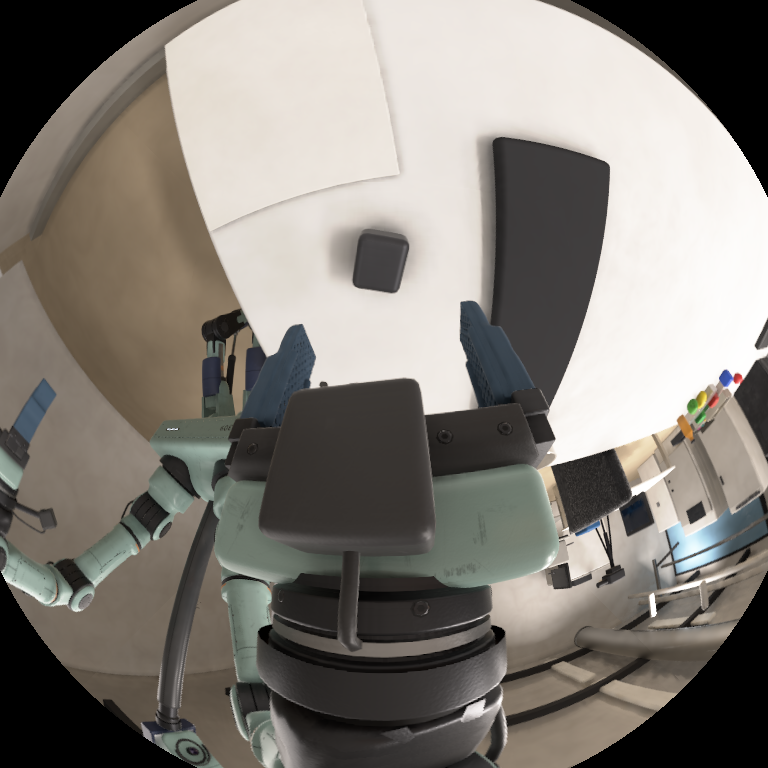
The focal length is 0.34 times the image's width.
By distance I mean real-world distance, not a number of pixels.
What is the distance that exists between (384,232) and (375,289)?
6.0cm

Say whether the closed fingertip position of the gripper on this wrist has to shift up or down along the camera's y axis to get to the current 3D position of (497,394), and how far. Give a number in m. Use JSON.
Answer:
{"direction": "down", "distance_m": 0.037}

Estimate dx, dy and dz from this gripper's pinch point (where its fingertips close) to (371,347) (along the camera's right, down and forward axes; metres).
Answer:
(-0.016, -0.017, 0.193)

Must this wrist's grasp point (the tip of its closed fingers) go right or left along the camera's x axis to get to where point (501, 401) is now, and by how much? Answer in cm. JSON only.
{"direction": "right", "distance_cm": 4.5}

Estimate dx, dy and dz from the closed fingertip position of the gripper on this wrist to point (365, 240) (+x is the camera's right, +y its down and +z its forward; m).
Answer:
(-0.016, -0.099, 0.056)

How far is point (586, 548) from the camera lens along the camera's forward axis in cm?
280.0

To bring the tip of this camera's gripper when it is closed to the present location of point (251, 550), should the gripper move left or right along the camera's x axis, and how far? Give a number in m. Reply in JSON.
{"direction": "left", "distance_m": 0.034}

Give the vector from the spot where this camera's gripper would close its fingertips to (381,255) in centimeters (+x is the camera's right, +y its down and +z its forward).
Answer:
(-0.2, -8.8, 6.7)

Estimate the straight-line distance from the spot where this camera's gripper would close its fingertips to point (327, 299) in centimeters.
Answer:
17.0

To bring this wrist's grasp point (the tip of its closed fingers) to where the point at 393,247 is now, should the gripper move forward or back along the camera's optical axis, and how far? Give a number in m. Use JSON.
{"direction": "forward", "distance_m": 0.061}

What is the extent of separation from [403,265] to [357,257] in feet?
0.15

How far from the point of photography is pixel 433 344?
0.34 meters

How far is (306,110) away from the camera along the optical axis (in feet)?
0.43

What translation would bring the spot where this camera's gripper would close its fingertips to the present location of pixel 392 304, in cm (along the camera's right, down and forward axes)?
(1.1, -6.3, 14.6)

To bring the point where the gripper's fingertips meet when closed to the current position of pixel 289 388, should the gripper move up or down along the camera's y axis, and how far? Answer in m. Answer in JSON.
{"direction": "down", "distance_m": 0.036}

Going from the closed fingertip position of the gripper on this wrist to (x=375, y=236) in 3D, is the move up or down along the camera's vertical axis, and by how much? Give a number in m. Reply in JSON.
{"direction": "up", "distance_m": 0.103}

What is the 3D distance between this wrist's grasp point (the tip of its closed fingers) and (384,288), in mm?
112

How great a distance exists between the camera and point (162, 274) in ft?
2.96

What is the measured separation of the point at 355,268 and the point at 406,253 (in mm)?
52

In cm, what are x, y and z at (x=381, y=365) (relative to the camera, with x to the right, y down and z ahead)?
(-0.4, -2.7, 37.1)
